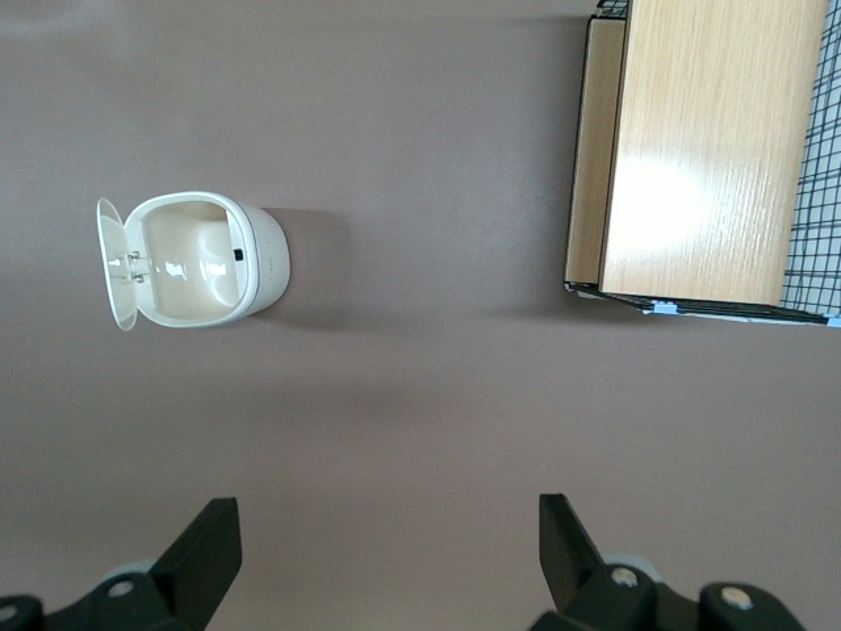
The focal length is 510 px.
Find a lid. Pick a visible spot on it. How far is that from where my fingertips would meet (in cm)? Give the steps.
Where the fingertips would meet: at (394, 490), depth ~ 15.5 cm
Lid: at (112, 230), depth ~ 44.9 cm
Forward = object depth - fingertip depth = 44.9 - 15.5 = 29.4 cm
Right of the fingertips ~ -27.1 cm
Down from the fingertips ~ -13.0 cm
Distance = sqrt(forward**2 + right**2 + down**2) = sqrt(29.4**2 + (-27.1)**2 + (-13.0)**2) = 42.0 cm
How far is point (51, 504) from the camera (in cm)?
67.8
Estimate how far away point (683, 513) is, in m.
0.633
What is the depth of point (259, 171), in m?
0.605
